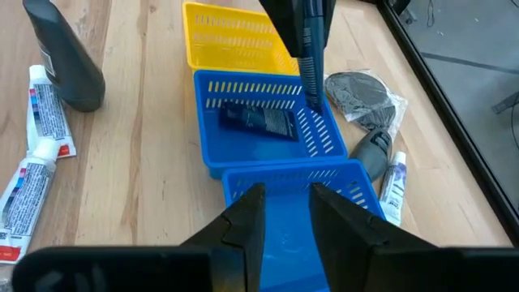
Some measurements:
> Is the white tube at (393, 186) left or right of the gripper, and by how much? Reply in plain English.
Best guess: 15.9 cm right.
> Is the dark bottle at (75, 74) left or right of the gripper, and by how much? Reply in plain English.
Best guess: 17.2 cm left.
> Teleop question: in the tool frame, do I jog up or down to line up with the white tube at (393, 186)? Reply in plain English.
Move down.
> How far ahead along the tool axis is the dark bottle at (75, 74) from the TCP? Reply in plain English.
13.8 cm in the pointing direction.
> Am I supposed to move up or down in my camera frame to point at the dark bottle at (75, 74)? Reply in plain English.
Needs to go up.
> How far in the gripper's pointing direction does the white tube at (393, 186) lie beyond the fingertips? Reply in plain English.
About 20.2 cm, forward only.
